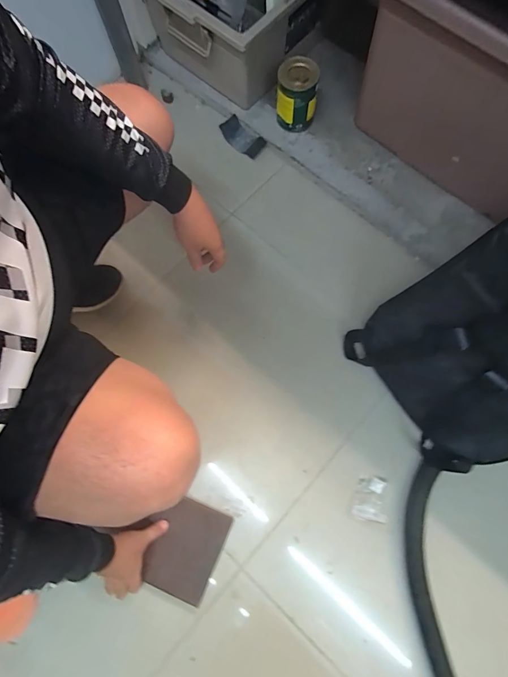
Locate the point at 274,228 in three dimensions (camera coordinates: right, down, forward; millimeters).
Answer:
(55, -295, 944)

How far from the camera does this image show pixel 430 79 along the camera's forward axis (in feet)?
2.434

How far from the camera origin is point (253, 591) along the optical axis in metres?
0.733

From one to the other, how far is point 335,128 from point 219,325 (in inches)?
25.20

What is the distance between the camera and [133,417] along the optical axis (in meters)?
0.387

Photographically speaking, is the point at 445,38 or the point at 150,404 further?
the point at 445,38

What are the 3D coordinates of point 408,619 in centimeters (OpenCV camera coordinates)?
(31.0, 56.4, 70.7)

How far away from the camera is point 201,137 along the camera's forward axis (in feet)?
3.291

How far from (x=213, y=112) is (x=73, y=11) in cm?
40.4

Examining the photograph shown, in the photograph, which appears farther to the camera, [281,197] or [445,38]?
[281,197]

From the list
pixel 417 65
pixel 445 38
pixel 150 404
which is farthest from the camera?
pixel 417 65

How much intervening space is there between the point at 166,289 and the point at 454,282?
2.137 ft

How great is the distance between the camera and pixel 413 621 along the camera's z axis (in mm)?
706

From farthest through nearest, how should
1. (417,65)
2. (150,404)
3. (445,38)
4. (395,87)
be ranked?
(395,87) → (417,65) → (445,38) → (150,404)

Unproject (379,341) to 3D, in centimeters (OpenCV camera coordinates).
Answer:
(26.5, 0.7, 74.0)

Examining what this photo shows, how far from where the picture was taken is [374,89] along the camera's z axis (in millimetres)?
859

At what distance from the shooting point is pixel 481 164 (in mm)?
833

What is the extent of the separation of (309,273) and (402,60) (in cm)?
48.8

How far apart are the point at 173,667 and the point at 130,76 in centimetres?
144.3

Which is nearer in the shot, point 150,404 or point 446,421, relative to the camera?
point 150,404

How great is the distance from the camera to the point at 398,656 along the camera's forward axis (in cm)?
68.8

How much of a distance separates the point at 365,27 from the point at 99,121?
0.890m

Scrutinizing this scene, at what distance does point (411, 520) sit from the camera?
0.741m
